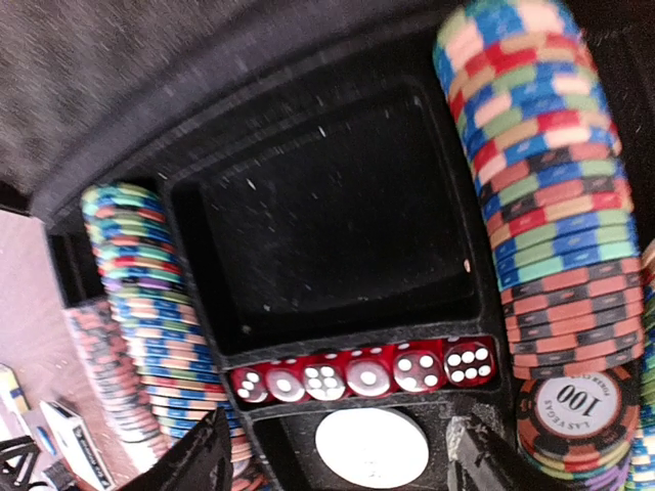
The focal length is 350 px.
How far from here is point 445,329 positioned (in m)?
0.096

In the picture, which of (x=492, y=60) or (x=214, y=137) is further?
(x=214, y=137)

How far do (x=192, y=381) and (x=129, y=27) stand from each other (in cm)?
12.3

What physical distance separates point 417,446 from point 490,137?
11.2 cm

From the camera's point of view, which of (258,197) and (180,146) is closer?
(180,146)

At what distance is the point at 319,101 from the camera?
9.2 cm

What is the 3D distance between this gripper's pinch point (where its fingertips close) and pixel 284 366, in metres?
0.034

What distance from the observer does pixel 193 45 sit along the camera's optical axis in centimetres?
8.7

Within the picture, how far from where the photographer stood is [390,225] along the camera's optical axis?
11.1 centimetres

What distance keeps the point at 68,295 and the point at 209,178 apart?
109mm

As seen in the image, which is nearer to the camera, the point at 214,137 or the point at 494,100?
the point at 494,100

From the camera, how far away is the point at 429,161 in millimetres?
103

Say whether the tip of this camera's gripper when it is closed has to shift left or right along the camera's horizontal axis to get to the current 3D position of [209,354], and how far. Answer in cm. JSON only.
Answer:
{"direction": "left", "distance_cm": 4.9}

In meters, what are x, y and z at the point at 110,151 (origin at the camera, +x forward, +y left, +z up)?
(0.106, 0.081, 0.033)

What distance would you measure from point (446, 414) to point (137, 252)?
127mm

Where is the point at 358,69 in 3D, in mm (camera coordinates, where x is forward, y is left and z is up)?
(80, -7, 44)

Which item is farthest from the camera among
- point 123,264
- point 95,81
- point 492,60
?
point 123,264

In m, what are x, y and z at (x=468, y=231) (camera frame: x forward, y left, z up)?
(0.086, -0.035, 0.003)

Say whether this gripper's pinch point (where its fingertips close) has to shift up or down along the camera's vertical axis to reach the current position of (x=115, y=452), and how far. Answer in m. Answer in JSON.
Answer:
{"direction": "down", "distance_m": 0.131}

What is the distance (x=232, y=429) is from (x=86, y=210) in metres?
0.105

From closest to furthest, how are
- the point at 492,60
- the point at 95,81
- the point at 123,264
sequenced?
the point at 492,60
the point at 95,81
the point at 123,264

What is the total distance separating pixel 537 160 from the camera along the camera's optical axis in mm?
61

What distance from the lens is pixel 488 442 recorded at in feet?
0.219

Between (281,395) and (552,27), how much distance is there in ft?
0.448

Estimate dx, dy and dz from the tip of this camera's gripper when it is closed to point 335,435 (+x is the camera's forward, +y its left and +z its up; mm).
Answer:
(35, 1, -24)

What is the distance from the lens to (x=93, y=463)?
233 mm

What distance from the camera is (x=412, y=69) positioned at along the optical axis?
0.082 metres
